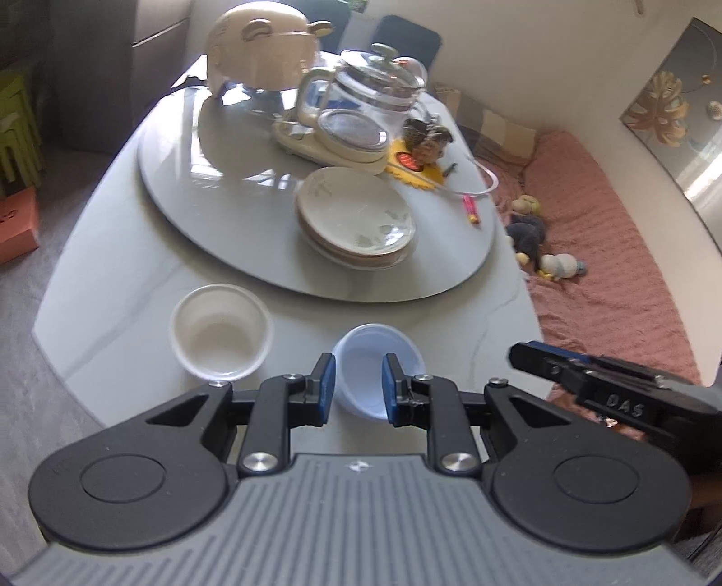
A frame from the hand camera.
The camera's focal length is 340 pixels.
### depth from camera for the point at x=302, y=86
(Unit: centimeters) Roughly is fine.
52 centimetres

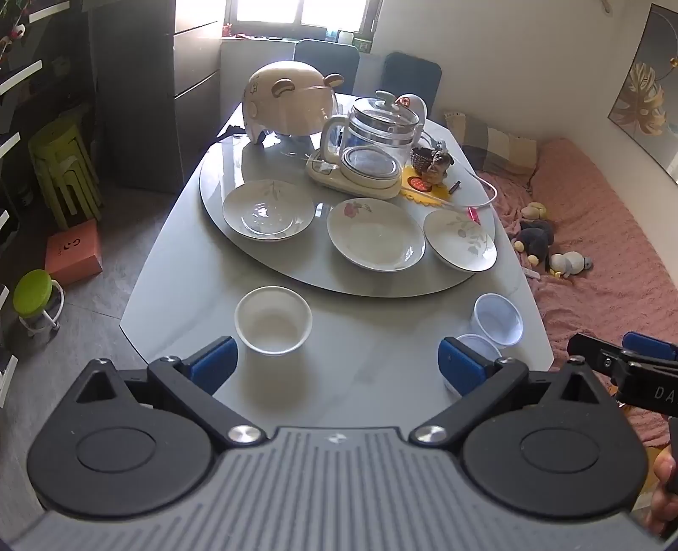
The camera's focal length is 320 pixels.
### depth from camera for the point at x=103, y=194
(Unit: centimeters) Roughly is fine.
163 centimetres

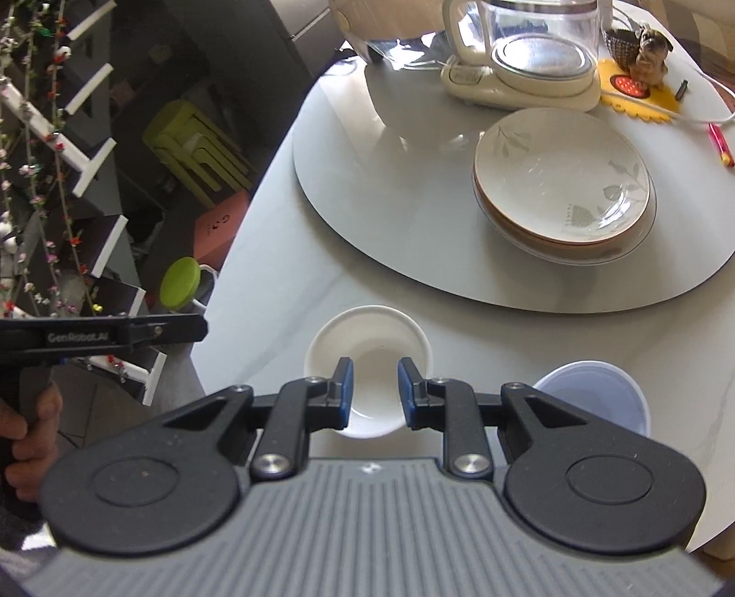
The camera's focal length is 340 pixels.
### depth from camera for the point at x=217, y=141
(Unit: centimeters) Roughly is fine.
140 centimetres

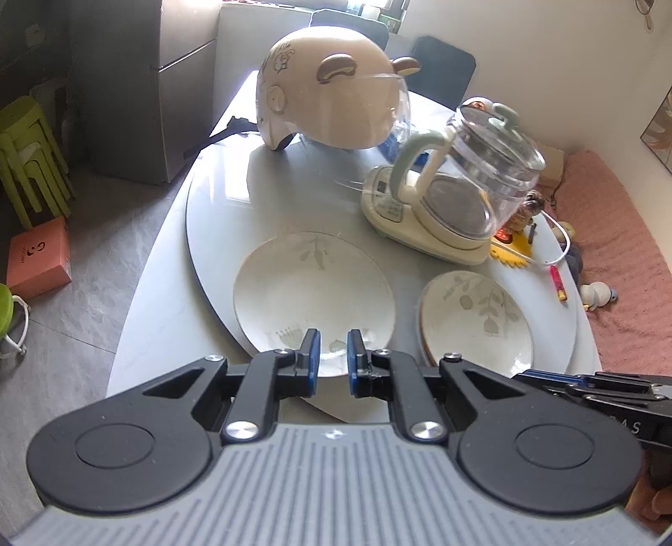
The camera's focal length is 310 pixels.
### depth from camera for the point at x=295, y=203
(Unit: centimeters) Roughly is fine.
49 centimetres

